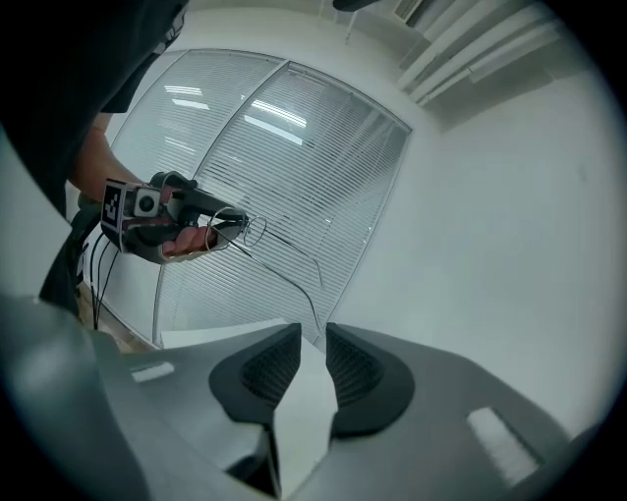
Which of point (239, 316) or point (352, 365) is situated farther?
point (239, 316)

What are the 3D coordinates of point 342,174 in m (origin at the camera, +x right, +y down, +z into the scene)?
(0.155, -0.409, 0.739)

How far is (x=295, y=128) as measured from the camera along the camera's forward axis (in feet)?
2.183

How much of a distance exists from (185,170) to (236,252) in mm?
550

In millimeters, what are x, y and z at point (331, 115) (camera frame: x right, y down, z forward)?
(104, -773, 675)

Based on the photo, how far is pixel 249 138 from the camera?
63.6 centimetres

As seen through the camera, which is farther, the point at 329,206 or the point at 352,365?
the point at 329,206

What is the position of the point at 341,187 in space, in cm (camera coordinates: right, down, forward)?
(14.9, -33.7, 74.8)

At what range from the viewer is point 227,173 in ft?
2.128

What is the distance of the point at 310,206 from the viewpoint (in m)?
0.739

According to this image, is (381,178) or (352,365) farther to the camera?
(381,178)

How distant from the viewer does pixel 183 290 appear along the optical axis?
2.123 ft

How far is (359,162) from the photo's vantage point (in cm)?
73.8

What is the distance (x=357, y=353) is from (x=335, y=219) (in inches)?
28.94

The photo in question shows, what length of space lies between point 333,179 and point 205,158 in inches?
27.42

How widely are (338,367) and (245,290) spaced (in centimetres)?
74.6

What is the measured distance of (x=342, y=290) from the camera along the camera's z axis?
0.820 meters

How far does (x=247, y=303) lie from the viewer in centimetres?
72.9

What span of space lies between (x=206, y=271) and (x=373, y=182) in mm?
1022

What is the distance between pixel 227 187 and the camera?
2.163ft

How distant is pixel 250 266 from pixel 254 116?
828 millimetres
